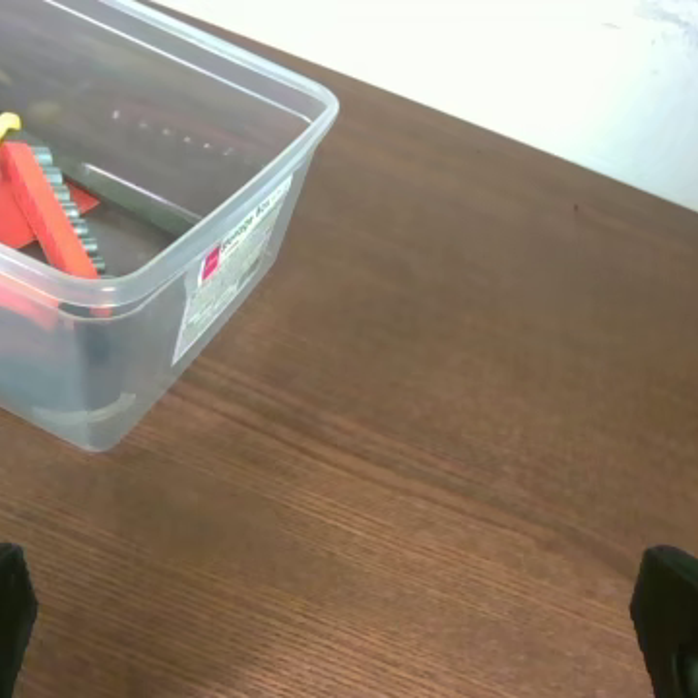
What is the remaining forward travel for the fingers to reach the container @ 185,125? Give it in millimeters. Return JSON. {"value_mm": 284}
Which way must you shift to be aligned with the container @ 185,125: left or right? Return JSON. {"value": "left"}
